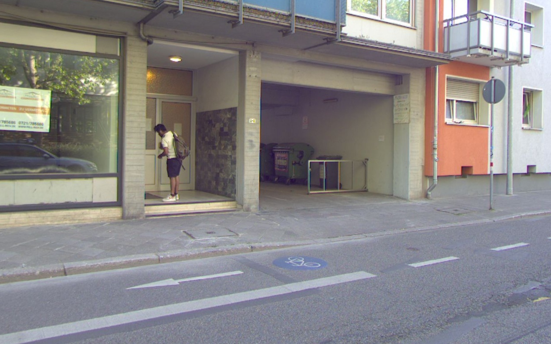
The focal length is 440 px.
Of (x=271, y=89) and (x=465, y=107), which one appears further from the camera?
(x=271, y=89)

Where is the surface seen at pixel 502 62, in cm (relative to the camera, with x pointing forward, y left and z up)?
(1378, -689, 324)

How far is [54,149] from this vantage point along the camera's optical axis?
16.1 m

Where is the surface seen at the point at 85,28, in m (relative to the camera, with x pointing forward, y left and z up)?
(7.44, 3.38, 2.45)

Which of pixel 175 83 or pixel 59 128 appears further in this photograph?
pixel 59 128

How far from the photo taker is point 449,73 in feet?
42.6

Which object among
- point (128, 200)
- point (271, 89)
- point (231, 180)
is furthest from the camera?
point (271, 89)

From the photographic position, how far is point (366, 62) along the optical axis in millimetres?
11343

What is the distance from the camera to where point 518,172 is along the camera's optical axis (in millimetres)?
15703

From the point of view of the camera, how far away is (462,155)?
13.5m

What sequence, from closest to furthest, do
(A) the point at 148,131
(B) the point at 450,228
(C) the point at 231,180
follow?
(B) the point at 450,228 → (C) the point at 231,180 → (A) the point at 148,131

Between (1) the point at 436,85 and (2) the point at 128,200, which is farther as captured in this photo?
(1) the point at 436,85

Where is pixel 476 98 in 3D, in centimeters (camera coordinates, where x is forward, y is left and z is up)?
(1428, -633, 227)

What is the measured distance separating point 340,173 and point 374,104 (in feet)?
8.39

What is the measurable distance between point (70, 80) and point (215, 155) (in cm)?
455

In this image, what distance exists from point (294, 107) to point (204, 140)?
266 inches

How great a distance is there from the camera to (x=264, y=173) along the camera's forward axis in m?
17.7

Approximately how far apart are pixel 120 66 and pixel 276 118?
10.3 metres

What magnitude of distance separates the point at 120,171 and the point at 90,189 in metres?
0.62

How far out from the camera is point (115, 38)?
7.81m

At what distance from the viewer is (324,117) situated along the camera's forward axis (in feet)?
50.5

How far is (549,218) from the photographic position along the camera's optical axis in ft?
33.7

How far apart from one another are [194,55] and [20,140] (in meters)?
13.2
